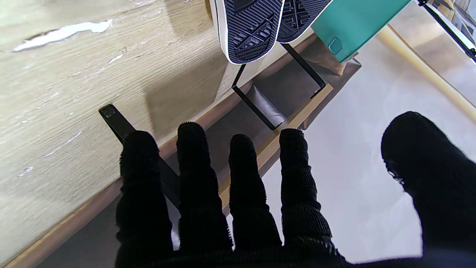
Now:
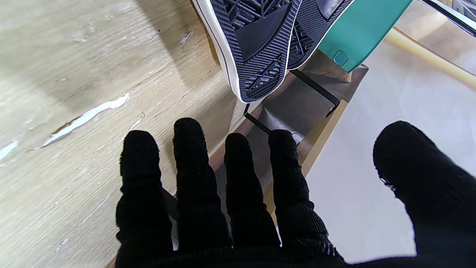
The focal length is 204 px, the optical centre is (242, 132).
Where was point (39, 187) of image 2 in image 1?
[7, 97]
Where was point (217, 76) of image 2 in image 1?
[208, 32]
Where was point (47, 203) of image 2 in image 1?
[14, 118]
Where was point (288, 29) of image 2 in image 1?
out of view
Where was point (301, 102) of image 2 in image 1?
[290, 86]
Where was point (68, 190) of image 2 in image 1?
[38, 111]
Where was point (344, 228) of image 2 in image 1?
hidden
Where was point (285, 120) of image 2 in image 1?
[272, 101]
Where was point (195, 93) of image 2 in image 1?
[183, 44]
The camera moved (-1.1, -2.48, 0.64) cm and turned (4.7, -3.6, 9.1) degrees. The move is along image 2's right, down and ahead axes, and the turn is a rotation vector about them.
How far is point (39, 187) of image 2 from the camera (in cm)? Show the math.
Match in image 1: (7, 97)
Lens distortion: too large to triangulate
Depth by eye ~ 13.6 cm
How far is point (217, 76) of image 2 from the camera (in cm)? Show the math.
Match in image 1: (208, 32)
Lens distortion: small
Corrected for the turn = (208, 32) rotated by (-4.7, 3.6, -9.1) degrees = (209, 58)
Disparity in y = 58 - 76 = -18 px
Pixels from centre = 58 - 132 = -74 px
Depth = (focal length * move down - pixels from centre * move ahead) / disparity = (204 * (-2.48) - (-74) * 0.64) / (-18) = (-505.92 - (-47.36)) / (-18) = -458.56 / (-18) = 25.5 cm
